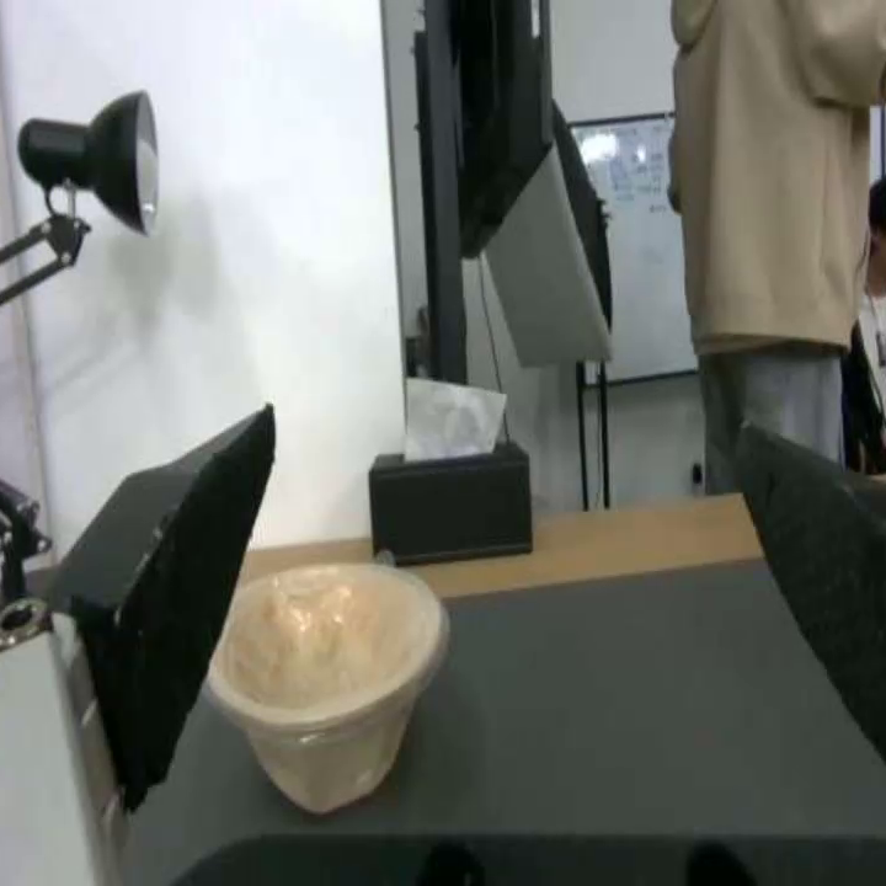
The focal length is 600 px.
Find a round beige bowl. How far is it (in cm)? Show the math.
Position in the image: (329, 654)
Opposite edges: (269, 774), (366, 565)
Size in pixels = sqrt((366 - 269)^2 + (774 - 565)^2) = 230 px
Actual size ≈ 16.0 cm
Depth = focal length * actual size / size in pixels = 600 * 16.0 / 230 = 41.7 cm
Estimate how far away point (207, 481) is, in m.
0.10
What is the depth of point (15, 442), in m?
0.82
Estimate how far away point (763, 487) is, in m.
0.12
